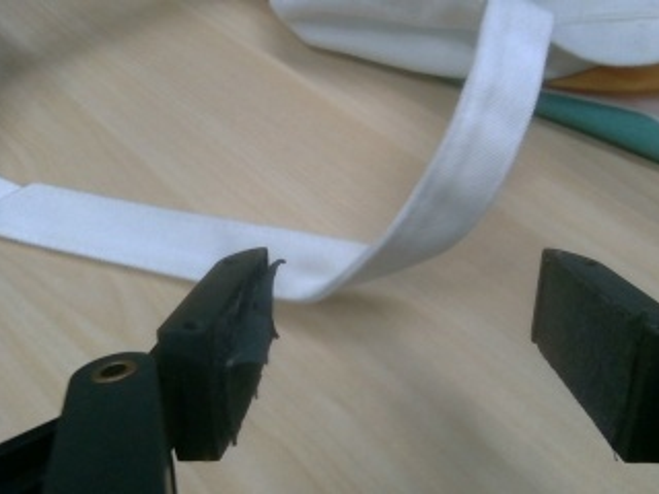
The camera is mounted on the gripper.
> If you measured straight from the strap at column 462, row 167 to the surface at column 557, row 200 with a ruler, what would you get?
0.085 m
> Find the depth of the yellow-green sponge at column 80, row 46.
not in this picture
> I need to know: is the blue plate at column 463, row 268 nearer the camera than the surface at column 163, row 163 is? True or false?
no blue plate visible
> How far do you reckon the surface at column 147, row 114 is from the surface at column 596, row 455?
0.225 m
